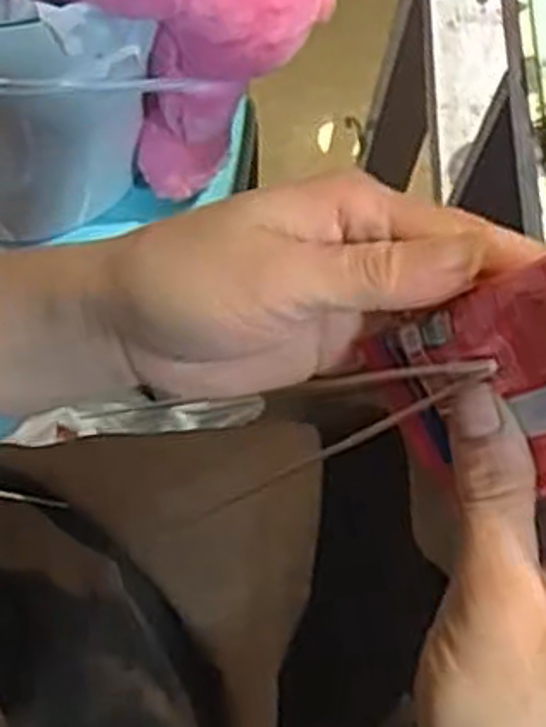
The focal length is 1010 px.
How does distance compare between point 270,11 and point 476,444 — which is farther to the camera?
point 270,11

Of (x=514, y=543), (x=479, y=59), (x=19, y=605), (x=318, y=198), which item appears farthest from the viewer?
(x=479, y=59)

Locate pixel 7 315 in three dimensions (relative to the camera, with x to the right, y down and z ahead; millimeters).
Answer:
(-84, -15, 315)

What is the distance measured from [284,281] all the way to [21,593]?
0.330m

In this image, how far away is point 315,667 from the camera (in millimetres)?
693

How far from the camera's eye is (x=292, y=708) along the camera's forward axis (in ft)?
2.285

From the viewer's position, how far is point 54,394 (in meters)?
0.334

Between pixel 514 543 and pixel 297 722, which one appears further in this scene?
pixel 297 722

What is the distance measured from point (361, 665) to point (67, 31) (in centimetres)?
45.0

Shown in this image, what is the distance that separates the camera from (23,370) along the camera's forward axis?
32.2 cm

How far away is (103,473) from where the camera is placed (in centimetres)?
57.2

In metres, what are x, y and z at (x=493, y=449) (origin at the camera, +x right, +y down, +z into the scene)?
(0.056, 0.022, 0.264)

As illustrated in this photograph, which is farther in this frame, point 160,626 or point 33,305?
point 160,626

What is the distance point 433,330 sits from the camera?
27.9cm

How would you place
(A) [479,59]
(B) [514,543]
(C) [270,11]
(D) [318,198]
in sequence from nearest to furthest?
(B) [514,543] → (D) [318,198] → (C) [270,11] → (A) [479,59]

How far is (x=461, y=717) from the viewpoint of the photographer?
0.254 metres

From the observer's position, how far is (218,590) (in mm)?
540

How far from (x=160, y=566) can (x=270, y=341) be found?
289 millimetres

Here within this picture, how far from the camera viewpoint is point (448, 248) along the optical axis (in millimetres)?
266

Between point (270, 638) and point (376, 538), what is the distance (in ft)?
0.462

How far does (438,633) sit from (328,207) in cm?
11.5

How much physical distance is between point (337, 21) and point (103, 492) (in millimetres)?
1168

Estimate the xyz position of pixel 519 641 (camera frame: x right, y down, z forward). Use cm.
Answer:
(5.8, 6.5, 24.7)
